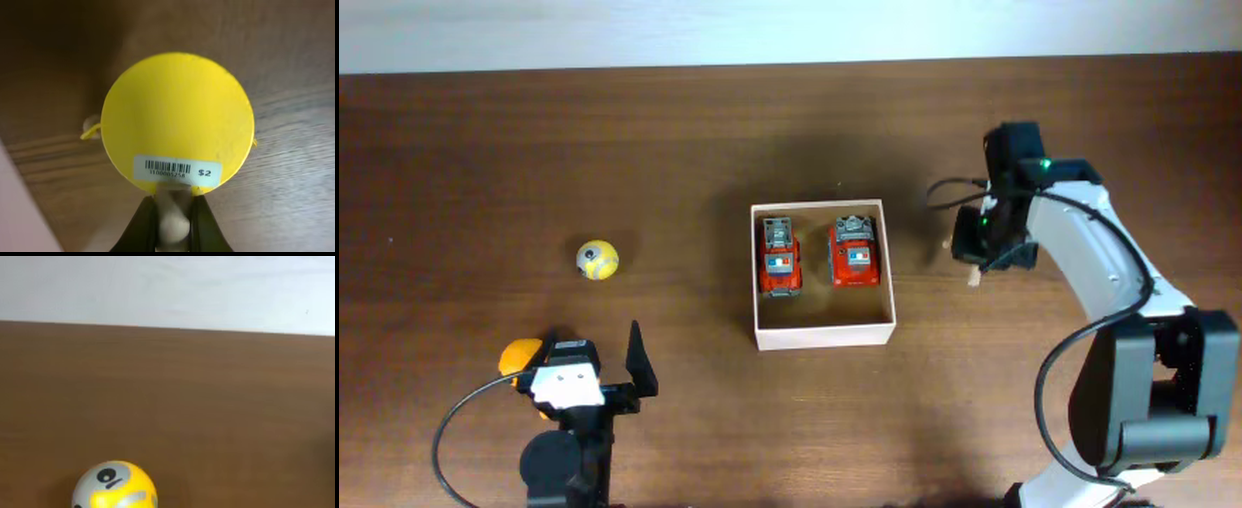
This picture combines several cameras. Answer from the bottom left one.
**Looking from the camera, how much further away is pixel (246, 311) than pixel (252, 432)? (Unit: cm) Format: JSON**
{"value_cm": 20.0}

**Estimate the true distance between the yellow ball at (114, 504) and pixel (246, 311). (Unit: cm) Format: JSON**
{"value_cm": 41.7}

**Tell me how far it is between pixel (146, 262) and pixel (16, 264). (Unit: cm) Format: JSON**
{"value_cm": 18.4}

